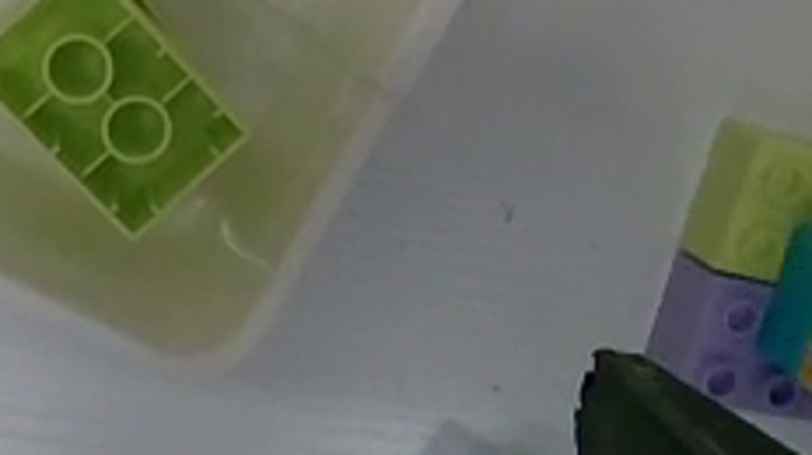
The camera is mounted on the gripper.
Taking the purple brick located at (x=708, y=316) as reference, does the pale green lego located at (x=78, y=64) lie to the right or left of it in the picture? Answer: left
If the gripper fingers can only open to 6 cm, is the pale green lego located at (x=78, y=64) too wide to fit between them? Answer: no
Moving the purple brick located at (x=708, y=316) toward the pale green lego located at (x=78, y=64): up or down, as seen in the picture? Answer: up
